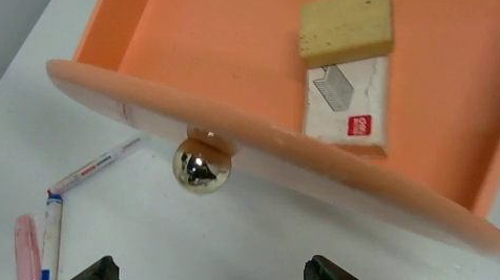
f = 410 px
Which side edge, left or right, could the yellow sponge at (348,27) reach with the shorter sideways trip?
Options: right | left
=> right
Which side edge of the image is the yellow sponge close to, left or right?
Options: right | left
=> right
